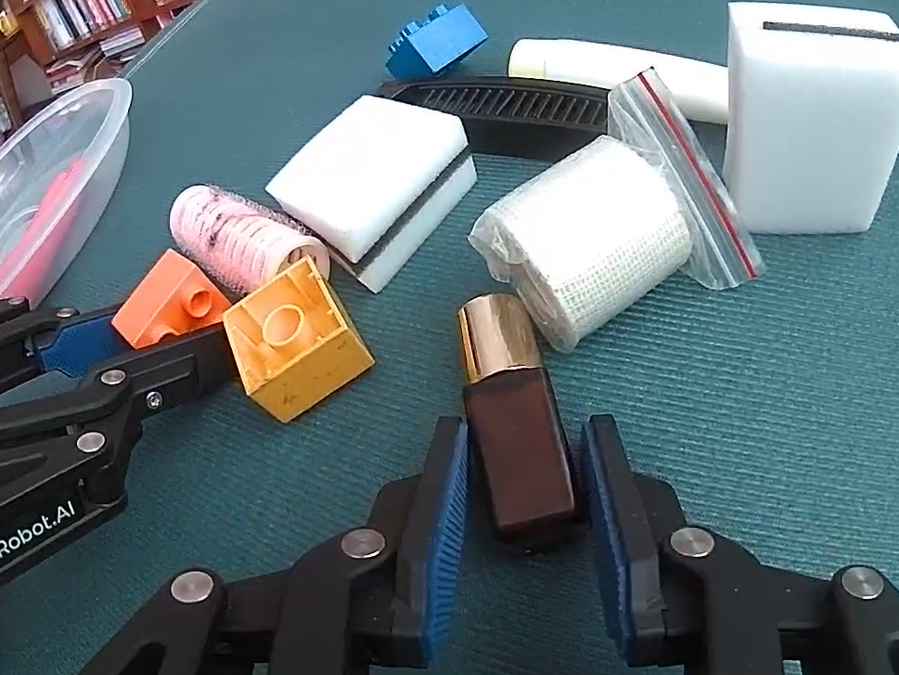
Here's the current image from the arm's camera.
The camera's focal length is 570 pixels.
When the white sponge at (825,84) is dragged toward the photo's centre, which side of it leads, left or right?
Left.
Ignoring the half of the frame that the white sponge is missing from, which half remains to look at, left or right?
Right.
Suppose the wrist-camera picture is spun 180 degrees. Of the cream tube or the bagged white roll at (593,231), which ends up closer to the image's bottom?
The cream tube.
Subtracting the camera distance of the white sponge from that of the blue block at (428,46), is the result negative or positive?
Positive.
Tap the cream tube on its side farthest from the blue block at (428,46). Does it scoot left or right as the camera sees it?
Left.
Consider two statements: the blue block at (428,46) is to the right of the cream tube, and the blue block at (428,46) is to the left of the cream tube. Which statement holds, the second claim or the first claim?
The second claim.
